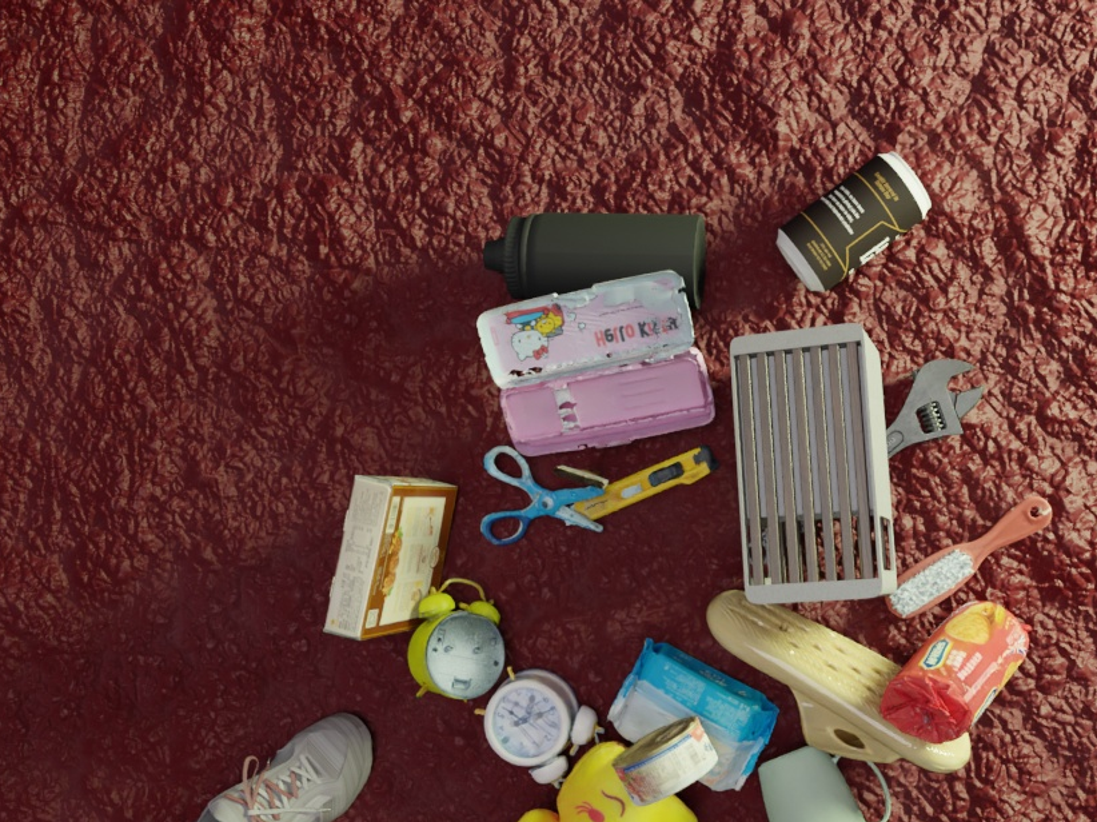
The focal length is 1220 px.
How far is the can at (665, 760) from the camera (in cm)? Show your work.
Edges: (623, 786), (709, 738)
Real size across the view ≈ 8.5 cm
Size in pixels = √((709 − 623)² + (786 − 738)²) = 98 px
Distance from the camera = focal length × real size / size in pixels = 1220 × 8.5 / 98 = 105.8 cm
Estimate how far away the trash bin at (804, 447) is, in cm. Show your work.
Edges: (805, 327), (823, 601)
Real size across the view ≈ 24.1 cm
Size in pixels = √((823 − 805)² + (601 − 327)²) = 275 px
Distance from the camera = focal length × real size / size in pixels = 1220 × 24.1 / 275 = 106.9 cm
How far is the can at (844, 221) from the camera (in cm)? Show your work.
Edges: (791, 268), (916, 174)
Real size across the view ≈ 14.1 cm
Size in pixels = √((916 − 791)² + (268 − 174)²) = 156 px
Distance from the camera = focal length × real size / size in pixels = 1220 × 14.1 / 156 = 110.3 cm
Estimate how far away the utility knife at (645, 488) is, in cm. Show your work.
Edges: (576, 511), (714, 457)
Real size across the view ≈ 14.1 cm
Size in pixels = √((714 − 576)² + (511 − 457)²) = 148 px
Distance from the camera = focal length × real size / size in pixels = 1220 × 14.1 / 148 = 116.2 cm
